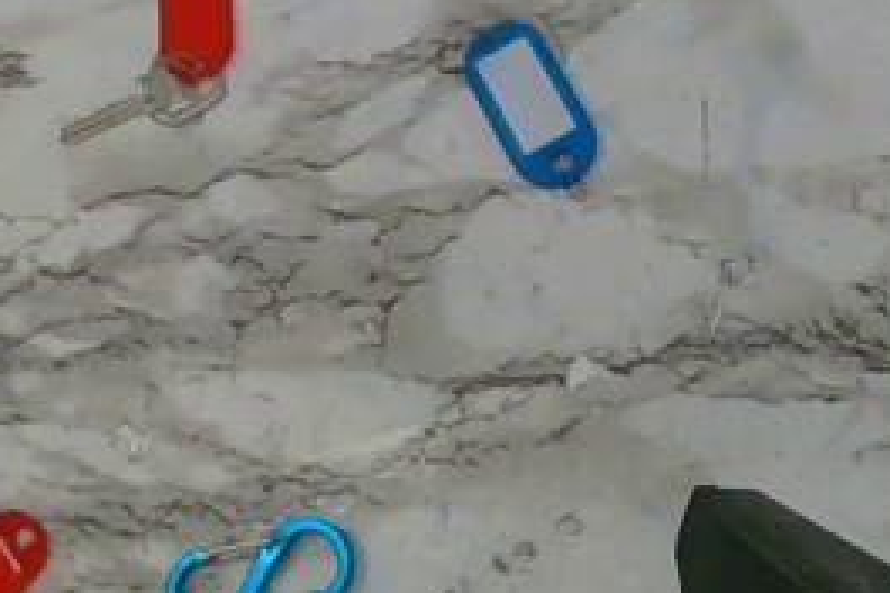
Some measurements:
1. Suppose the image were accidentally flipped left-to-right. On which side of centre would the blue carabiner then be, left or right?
right
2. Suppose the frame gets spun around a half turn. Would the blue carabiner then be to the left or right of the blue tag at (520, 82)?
right
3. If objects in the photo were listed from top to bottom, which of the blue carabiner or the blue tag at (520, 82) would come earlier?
the blue tag
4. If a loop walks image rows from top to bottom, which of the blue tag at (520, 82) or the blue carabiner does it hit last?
the blue carabiner
